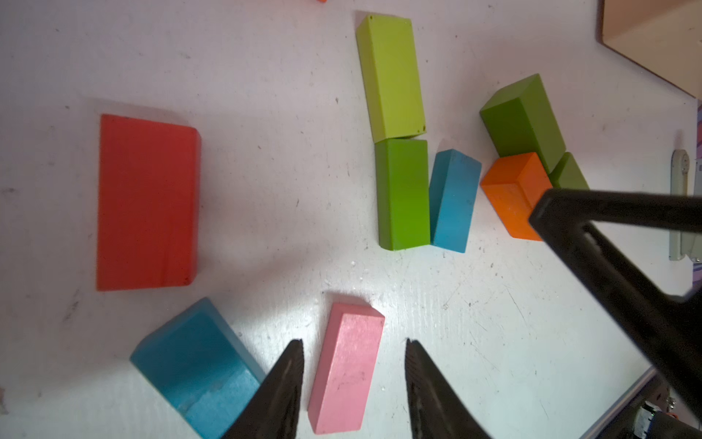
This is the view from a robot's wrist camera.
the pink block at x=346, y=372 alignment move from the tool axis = left by 0.3 centimetres / down by 4.2 centimetres
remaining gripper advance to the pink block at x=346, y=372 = 2.0 centimetres
